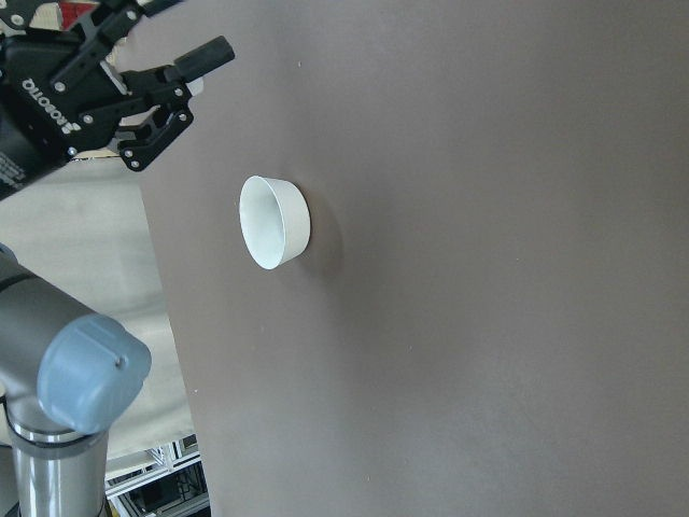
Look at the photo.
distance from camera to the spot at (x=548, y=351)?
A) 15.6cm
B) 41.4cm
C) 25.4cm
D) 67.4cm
B
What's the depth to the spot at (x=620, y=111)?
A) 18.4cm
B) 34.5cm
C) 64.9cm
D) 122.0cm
B
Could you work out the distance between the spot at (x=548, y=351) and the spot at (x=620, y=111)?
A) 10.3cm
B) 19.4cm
B
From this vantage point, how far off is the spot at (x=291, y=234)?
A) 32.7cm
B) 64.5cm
B
